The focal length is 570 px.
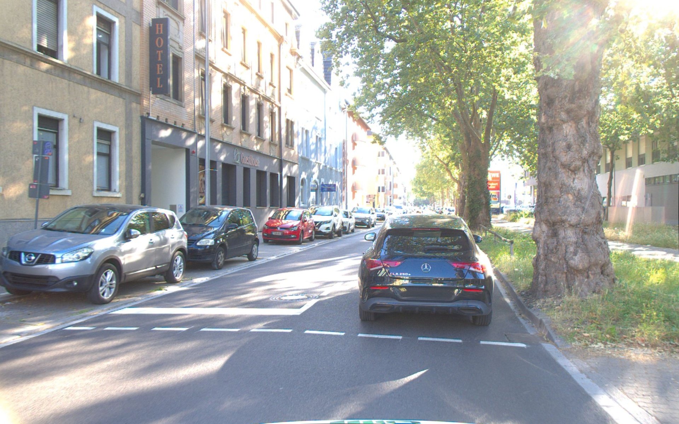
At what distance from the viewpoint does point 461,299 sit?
6678mm

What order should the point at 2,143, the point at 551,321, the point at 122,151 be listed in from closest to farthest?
the point at 551,321
the point at 2,143
the point at 122,151

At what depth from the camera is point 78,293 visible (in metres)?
9.33

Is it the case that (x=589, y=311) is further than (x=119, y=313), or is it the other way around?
(x=119, y=313)

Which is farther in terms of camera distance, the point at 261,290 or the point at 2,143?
the point at 2,143

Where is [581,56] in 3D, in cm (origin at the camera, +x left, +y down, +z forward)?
(-328, -201, 790)

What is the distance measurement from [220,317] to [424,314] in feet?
10.2

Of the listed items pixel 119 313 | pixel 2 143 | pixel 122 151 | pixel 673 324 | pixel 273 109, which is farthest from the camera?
pixel 273 109

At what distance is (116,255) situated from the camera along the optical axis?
387 inches

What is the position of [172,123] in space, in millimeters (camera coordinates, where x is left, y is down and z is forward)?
(6507, -3044, 21506)

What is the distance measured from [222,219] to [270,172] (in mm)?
17043

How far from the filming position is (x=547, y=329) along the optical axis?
744 cm

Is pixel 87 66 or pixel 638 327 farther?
pixel 87 66

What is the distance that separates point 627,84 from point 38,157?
14.4 meters

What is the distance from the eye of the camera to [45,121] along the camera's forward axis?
15028 millimetres

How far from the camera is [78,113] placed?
16148 mm

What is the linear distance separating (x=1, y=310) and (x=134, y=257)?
2.25 m

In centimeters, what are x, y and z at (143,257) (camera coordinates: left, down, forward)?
(379, 88, 1072)

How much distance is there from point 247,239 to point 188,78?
30.8 feet

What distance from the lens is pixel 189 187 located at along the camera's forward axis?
22889 mm

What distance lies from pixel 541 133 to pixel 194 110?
57.4ft

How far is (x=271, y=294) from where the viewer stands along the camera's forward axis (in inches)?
408

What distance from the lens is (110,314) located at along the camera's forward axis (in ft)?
29.3
